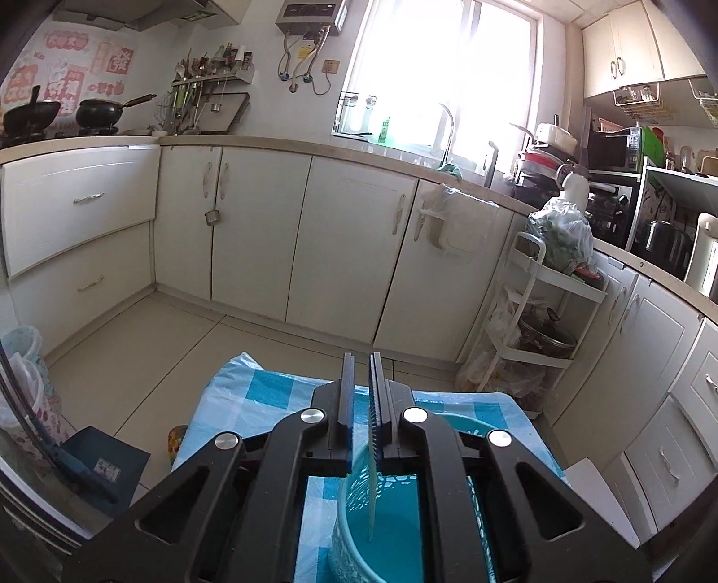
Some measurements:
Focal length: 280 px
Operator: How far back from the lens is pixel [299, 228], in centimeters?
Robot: 95.2 centimeters
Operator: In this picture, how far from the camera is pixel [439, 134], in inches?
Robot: 49.4 inches
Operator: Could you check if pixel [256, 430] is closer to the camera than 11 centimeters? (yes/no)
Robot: No
